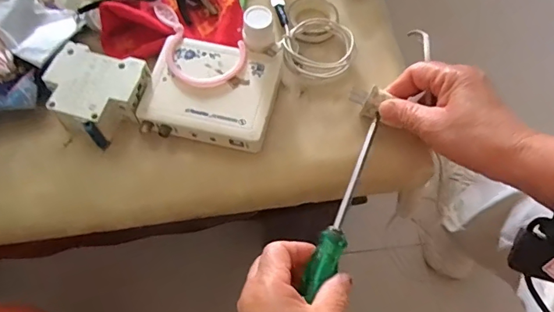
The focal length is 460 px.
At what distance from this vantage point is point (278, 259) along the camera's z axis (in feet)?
1.055

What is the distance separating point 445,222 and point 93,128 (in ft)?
1.986

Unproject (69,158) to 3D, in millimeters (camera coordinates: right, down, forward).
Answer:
(-175, 2, 384)

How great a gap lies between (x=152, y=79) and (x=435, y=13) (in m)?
1.188

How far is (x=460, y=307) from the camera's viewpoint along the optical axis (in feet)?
2.621

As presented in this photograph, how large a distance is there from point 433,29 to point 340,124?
3.661 ft

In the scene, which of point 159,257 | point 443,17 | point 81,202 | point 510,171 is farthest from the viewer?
point 443,17

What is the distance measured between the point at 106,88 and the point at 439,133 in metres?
0.266

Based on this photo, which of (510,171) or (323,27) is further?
(323,27)

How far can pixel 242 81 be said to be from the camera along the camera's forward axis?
0.390 metres

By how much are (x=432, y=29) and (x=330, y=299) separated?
124.9 cm

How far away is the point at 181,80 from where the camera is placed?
0.391 metres

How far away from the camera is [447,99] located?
13.31 inches

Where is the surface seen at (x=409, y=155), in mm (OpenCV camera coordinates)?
(117, -1, 403)

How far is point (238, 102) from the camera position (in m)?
0.381

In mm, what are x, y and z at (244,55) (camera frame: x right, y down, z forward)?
(-29, -89, 401)

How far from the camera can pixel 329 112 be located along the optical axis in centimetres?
41.4

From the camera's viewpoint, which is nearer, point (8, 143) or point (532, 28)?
point (8, 143)

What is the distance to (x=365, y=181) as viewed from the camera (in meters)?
0.404

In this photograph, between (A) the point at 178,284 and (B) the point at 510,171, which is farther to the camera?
(A) the point at 178,284

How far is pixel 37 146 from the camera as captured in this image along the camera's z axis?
1.259ft

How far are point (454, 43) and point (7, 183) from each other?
130.6 centimetres

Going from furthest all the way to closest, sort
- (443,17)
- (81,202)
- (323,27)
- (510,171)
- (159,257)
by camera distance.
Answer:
1. (443,17)
2. (159,257)
3. (323,27)
4. (81,202)
5. (510,171)
